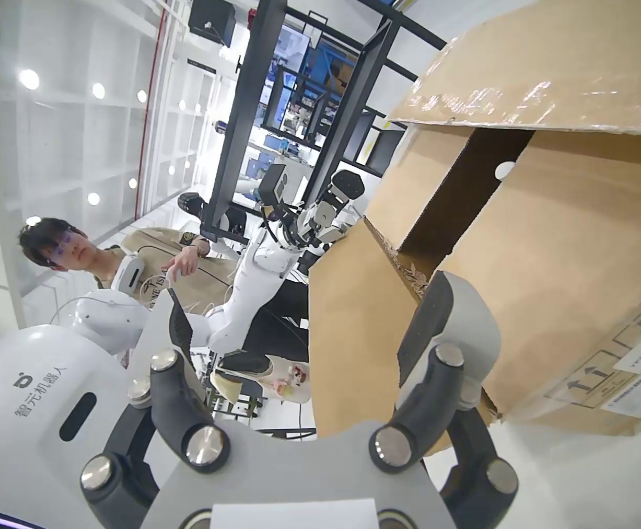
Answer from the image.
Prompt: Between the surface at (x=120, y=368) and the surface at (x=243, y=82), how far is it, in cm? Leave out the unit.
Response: 75.2

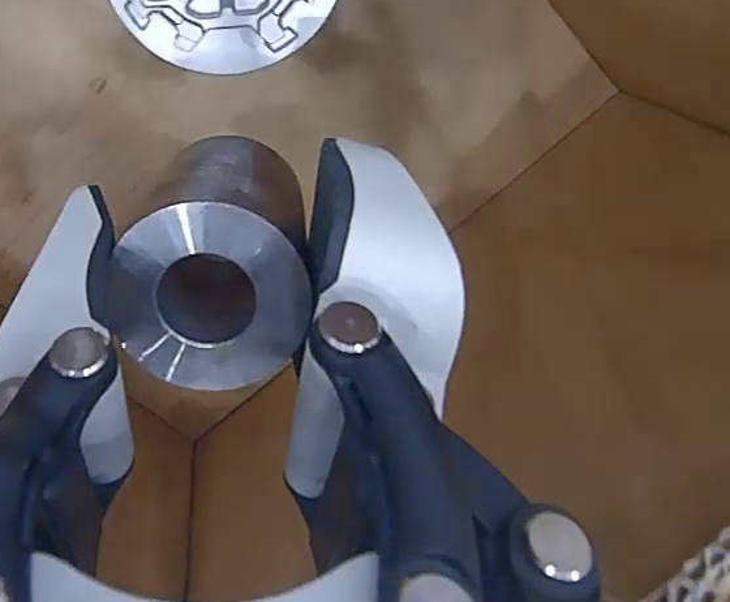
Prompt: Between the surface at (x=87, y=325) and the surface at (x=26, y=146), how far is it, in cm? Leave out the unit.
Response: 14.3

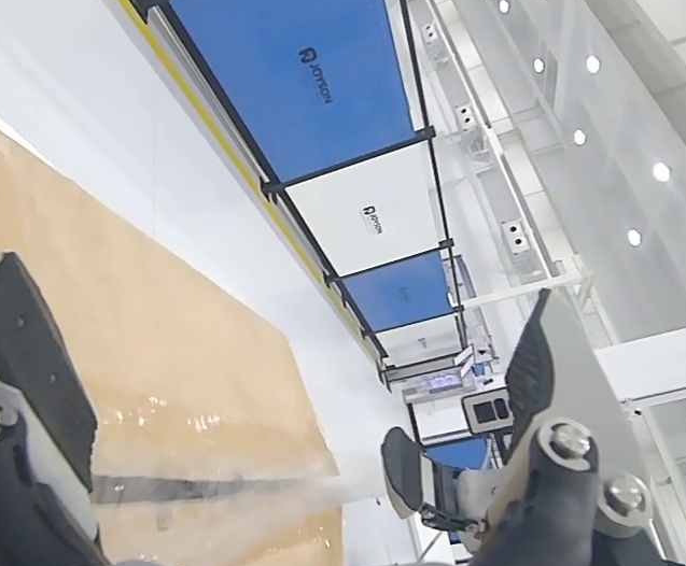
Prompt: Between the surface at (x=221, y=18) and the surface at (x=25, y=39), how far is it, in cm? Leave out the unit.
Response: 117.3

